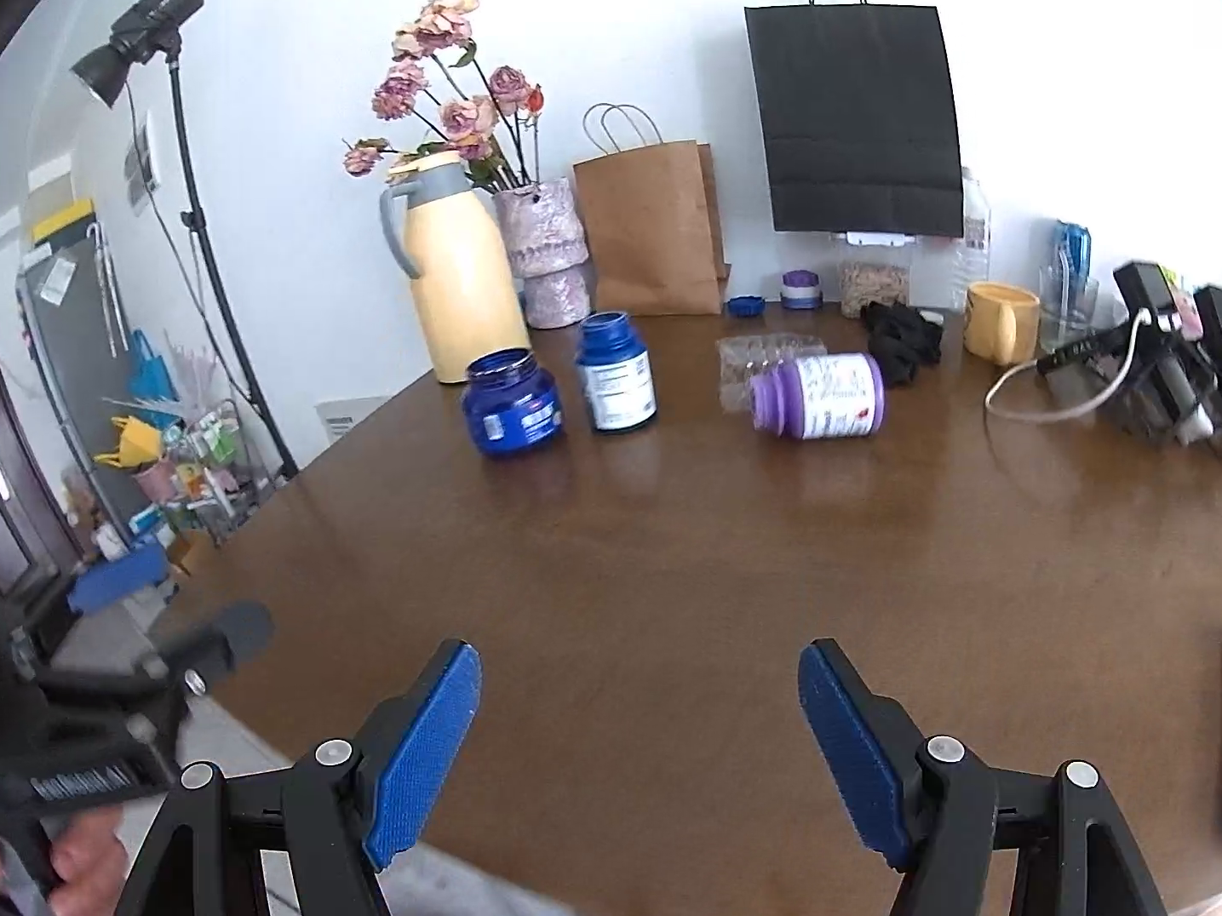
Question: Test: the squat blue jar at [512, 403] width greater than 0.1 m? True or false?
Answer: False.

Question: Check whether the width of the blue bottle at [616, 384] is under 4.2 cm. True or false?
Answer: False.

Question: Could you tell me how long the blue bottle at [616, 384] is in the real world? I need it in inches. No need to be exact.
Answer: 4 in or so.

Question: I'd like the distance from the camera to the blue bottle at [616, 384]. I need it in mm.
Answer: 430 mm.

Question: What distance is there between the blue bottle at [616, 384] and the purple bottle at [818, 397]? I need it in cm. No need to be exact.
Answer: Just about 17 cm.

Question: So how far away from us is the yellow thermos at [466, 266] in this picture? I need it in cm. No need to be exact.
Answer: About 58 cm from the camera.

